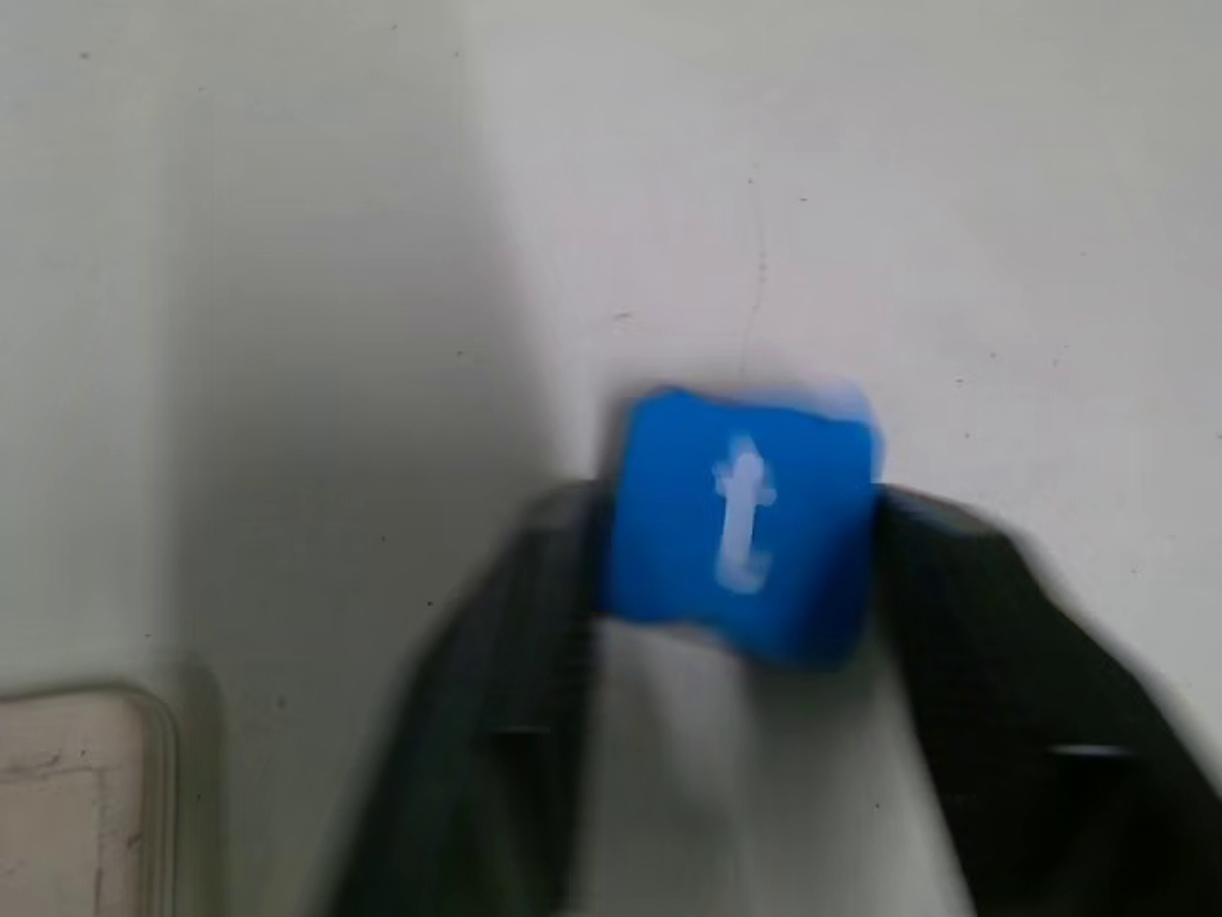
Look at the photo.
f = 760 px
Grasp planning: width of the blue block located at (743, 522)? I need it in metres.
About 0.032 metres, judging by the image.

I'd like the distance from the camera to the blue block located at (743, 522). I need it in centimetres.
The depth is 9.4 centimetres.

